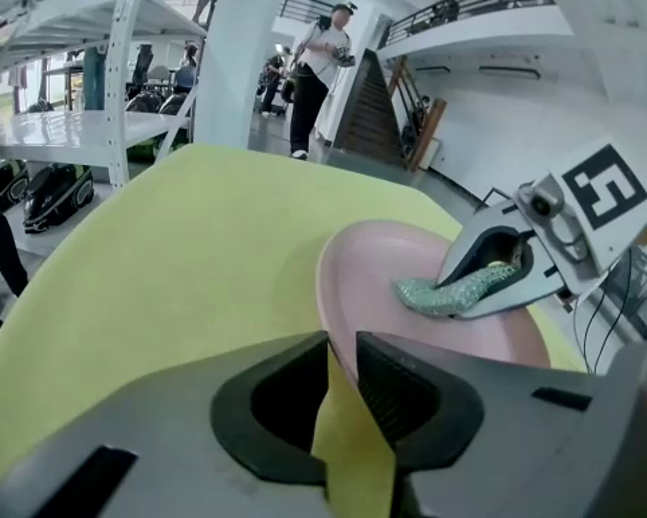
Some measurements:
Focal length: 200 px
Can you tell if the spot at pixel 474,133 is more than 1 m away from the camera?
yes
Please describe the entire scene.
A yellow-green surface bearing a pink plate fills much of the view, with a gripper's dark-tipped jaws in the foreground and a second gripper, marked with a black-and-white square pattern, holding a speckled green object over the plate. Behind it is a bright indoor space with white shelving on the left, a staircase and a railed upper level. A person in a cap, a light top and black trousers stands in the background, and other people are partly visible.
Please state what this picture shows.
The picture shows two grippers near a pink plate on a yellow-green surface, with one of them holding a speckled green object.
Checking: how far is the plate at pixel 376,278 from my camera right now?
The plate at pixel 376,278 lies at roughly 0.2 m from the camera.
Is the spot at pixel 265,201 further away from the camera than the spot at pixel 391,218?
no
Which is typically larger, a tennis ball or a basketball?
A basketball.
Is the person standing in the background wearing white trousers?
No, the trousers of the person standing in the background are black.
